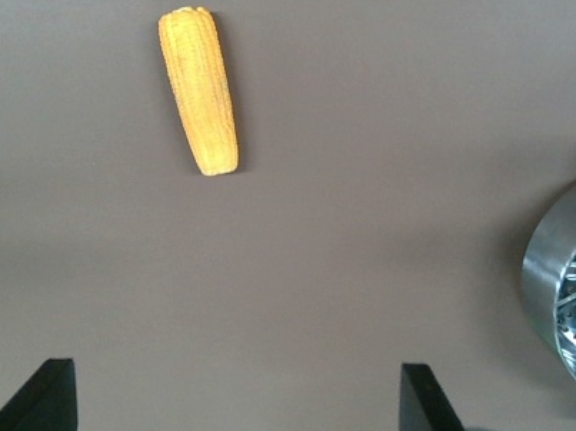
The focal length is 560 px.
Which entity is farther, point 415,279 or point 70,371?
point 415,279

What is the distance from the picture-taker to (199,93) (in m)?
0.49

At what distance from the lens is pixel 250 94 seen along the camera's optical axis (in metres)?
0.53

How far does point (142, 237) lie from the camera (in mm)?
577

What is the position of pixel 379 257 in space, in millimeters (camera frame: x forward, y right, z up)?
(581, 95, -43)

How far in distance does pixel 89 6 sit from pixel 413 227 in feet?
1.26

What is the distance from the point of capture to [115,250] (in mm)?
581

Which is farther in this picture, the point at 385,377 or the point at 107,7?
the point at 385,377

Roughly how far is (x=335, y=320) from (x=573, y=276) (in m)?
0.25

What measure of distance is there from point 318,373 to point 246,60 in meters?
0.35

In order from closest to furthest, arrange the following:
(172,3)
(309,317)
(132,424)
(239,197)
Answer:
(172,3) < (239,197) < (309,317) < (132,424)

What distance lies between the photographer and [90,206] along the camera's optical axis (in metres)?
0.57

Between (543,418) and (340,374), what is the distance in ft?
0.78

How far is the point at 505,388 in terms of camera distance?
62.9 cm

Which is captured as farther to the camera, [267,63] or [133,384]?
[133,384]

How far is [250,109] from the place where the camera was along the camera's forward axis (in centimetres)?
53.5

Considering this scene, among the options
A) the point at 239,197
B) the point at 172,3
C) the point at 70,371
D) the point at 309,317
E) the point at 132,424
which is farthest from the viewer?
the point at 132,424

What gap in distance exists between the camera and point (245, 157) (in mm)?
550

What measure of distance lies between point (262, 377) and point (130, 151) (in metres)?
0.28

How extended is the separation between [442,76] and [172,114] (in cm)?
26.4

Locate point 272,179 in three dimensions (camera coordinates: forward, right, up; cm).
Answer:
(55.6, -1.6, 3.7)

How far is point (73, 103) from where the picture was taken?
534 millimetres

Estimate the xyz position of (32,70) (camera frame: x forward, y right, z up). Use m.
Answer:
(0.524, -0.250, 0.141)
